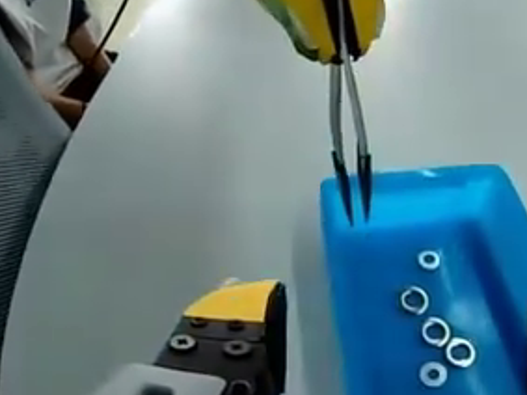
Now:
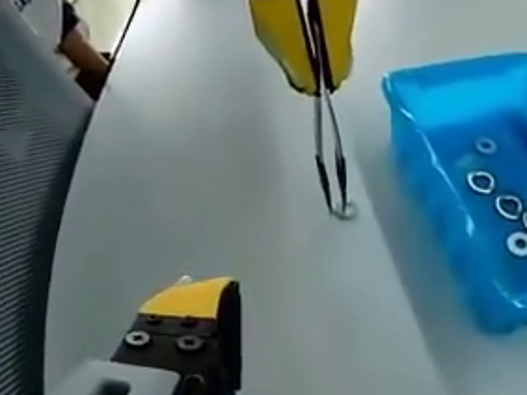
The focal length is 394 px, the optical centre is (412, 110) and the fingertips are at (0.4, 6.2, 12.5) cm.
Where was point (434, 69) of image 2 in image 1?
[391, 177]
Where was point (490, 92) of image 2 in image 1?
[448, 200]
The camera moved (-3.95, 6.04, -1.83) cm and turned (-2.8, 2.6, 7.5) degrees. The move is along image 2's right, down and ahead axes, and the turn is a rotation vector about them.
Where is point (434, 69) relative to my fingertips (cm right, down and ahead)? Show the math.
In image 1: (391, 177)
Lens distortion: small
With the camera's turn undone = (391, 177) rotated by (2.8, -2.6, -7.5) degrees = (381, 161)
Parallax in y = 161 - 69 = 92 px
Pixels from centre = 161 - 110 = 51 px
Depth = (focal length * move down - pixels from centre * move ahead) / parallax = (394 * 6.04 - 51 * (-1.83)) / 92 = (2379.76 - (-93.33)) / 92 = 2473.09 / 92 = 26.9 cm
Right of the camera = (x - centre x) * depth / focal length = (434 - 412) * 26.9 / 394 = 1.5 cm
Down from the camera = (y - centre y) * depth / focal length = (69 - 110) * 26.9 / 394 = -2.8 cm
Offset = (right, down, depth) - fingertips = (1.5, -2.8, 26.9) - (0.4, 6.2, 12.5) = (1.1, -9.0, 14.4) cm
Is that point where the fingertips would close? no
